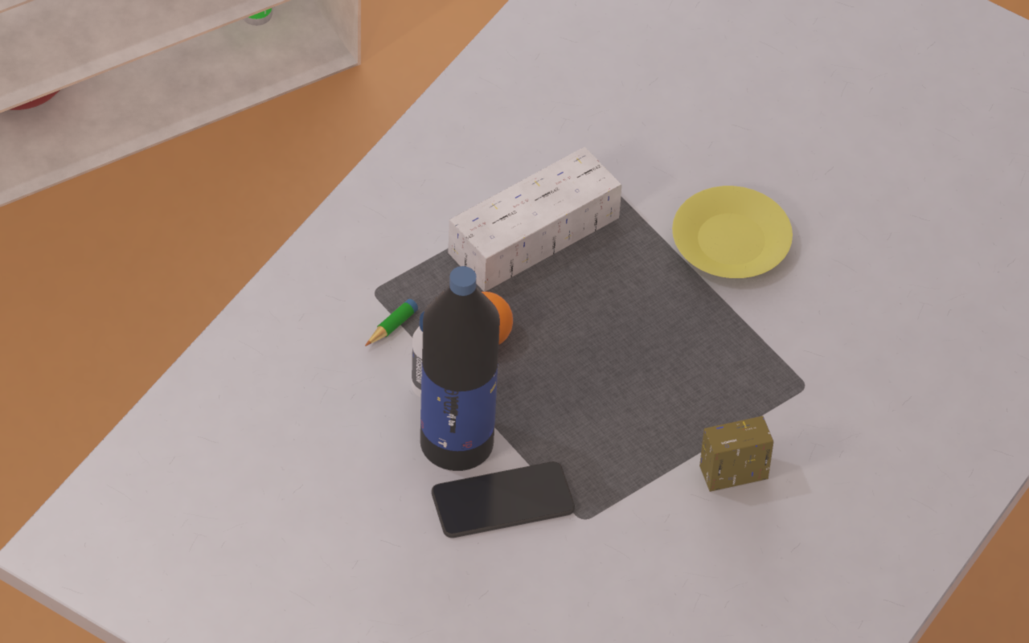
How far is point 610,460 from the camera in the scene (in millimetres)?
4454

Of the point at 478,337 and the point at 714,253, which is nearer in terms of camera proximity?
the point at 478,337

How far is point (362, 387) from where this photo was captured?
451.0cm

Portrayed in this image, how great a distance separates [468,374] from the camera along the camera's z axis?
4.292 metres

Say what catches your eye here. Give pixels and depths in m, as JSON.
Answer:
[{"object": "marker", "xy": [394, 321], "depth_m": 4.553}, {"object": "box", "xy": [534, 218], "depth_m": 4.598}]

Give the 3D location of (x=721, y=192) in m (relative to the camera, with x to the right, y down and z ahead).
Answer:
(0.259, -0.162, 4.699)

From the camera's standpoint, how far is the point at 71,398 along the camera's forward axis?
5.462 meters

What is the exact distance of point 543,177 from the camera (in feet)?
15.223

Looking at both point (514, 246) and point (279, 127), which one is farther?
point (279, 127)

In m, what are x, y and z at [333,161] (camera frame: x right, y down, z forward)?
(-0.278, -0.246, 5.763)

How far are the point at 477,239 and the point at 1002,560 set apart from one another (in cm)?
115.2

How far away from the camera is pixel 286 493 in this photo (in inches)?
173.57

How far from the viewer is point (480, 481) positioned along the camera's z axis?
4.419 meters

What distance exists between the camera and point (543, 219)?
4597 millimetres

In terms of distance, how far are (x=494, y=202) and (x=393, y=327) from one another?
20.5 cm

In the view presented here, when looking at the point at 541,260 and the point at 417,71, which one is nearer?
the point at 541,260

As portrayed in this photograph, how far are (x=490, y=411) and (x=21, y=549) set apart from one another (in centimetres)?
56.7

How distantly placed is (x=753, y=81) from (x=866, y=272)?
0.339 m
